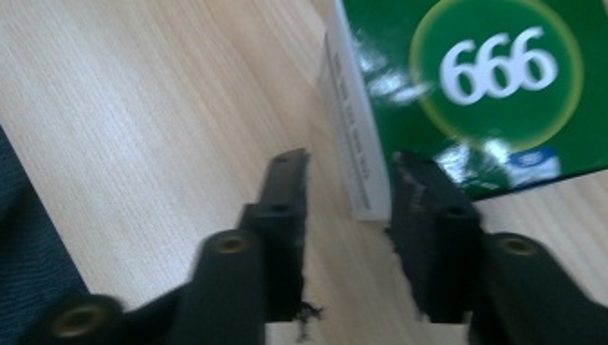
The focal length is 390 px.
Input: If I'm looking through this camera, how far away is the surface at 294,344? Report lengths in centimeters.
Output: Estimated at 18.3 centimeters.
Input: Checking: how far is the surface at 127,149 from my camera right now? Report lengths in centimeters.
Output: About 19.1 centimeters from the camera.
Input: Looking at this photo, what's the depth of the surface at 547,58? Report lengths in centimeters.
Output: About 12.3 centimeters.
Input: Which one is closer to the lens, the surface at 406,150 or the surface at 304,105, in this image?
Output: The surface at 406,150 is closest.
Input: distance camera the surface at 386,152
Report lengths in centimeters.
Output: The surface at 386,152 sits about 11.4 centimeters away.
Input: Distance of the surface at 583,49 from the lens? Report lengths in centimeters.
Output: Depth: 12.3 centimeters.
